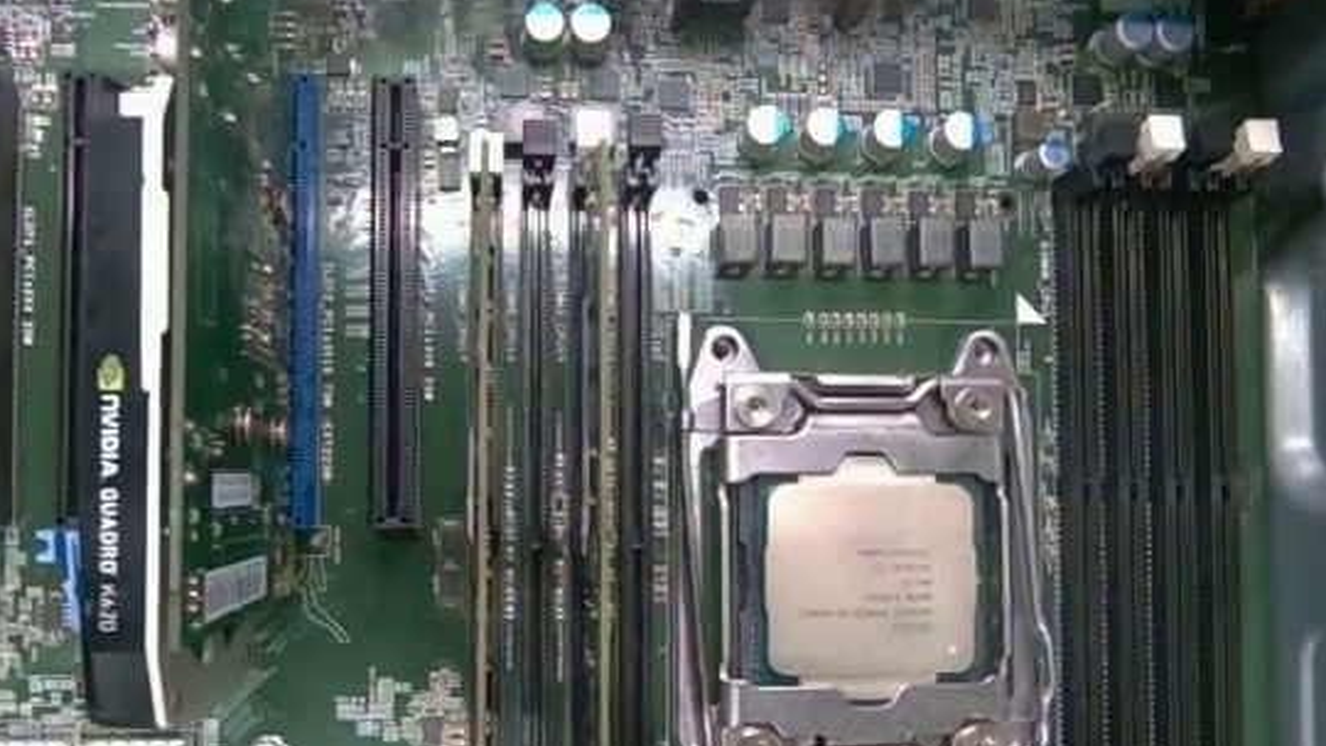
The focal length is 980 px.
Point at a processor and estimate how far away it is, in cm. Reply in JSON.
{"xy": [863, 575], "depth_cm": 19.6}
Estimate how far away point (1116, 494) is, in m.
0.204
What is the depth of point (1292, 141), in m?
0.204
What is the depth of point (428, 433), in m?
0.199
